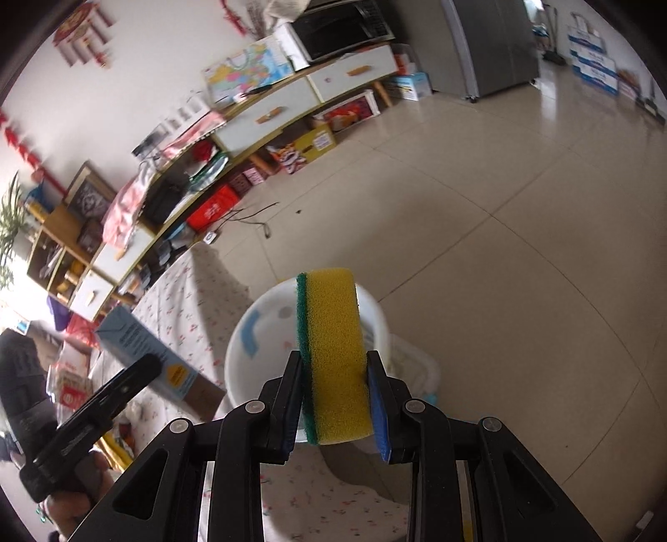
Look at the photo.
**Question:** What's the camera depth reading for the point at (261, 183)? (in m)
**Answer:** Approx. 1.182 metres.

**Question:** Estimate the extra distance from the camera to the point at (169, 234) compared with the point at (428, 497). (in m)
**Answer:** Approx. 1.058 metres.

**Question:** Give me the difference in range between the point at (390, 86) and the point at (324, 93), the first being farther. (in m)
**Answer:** Approx. 0.175 metres.

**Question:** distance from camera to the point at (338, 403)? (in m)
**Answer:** Approx. 0.099 metres.

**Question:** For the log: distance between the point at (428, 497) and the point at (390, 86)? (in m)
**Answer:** Approx. 1.660 metres.

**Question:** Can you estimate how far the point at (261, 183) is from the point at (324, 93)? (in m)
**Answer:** Approx. 0.551 metres.

